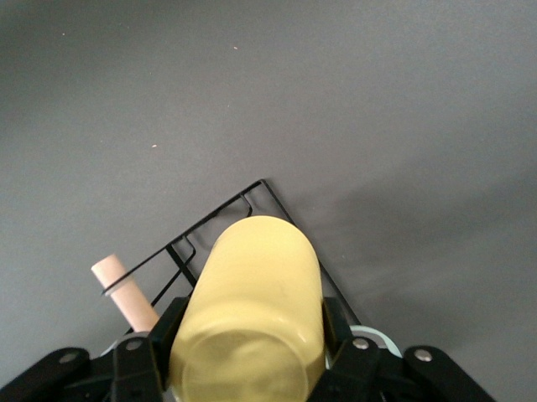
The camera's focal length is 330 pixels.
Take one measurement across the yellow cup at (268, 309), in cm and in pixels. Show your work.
Physical size ≈ 5.5 cm
Endpoints: (186, 309), (321, 309)
Apparent size = 321 - 186 = 135 px
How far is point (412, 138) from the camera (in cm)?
30.8
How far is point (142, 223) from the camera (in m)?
0.363
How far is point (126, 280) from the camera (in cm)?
18.9
